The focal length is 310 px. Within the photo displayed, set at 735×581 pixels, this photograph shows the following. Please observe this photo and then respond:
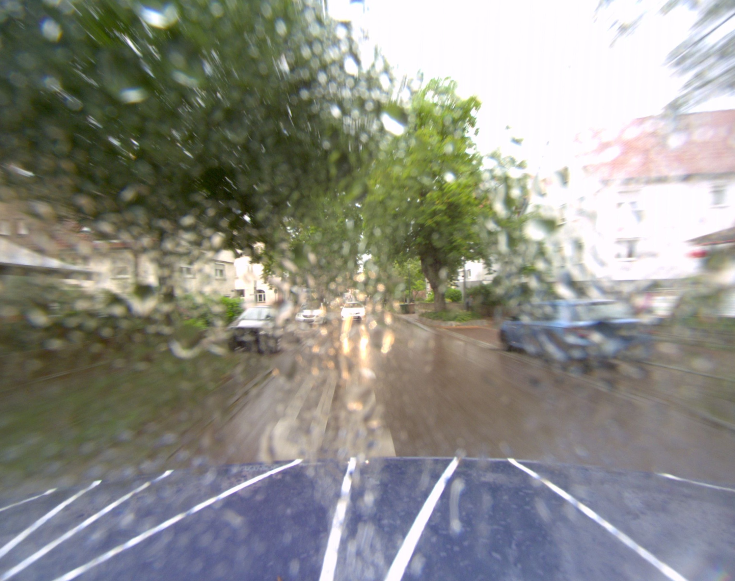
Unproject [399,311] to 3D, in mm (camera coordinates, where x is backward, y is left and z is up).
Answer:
(-32575, -3288, -2303)

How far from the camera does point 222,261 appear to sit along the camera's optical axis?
81.5 feet

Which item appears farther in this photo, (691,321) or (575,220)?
(575,220)

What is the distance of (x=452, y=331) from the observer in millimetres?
15285

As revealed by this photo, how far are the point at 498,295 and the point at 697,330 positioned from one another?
10.8m

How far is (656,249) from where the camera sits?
1648cm

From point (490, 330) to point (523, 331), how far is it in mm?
6920

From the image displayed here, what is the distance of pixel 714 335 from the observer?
26.0 feet

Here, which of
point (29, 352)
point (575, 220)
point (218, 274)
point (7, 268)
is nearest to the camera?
point (29, 352)

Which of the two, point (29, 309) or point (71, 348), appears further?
point (29, 309)

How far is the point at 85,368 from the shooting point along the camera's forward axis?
4.76 meters

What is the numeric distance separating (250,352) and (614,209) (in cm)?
1887

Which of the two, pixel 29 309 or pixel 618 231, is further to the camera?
pixel 618 231

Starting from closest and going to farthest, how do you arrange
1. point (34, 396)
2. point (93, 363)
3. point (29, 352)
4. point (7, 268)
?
point (34, 396) < point (93, 363) < point (29, 352) < point (7, 268)

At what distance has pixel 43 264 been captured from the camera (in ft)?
26.1

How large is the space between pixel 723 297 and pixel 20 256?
1813 centimetres

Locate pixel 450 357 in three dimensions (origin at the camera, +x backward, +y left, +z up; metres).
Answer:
(-8.63, -2.28, -1.88)

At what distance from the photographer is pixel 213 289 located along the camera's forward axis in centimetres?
2329

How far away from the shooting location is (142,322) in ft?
25.0

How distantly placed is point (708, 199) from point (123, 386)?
81.3ft

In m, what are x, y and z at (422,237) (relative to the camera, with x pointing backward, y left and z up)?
(-14.59, -2.54, 2.47)

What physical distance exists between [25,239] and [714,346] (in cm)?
3230

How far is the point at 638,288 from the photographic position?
651 inches
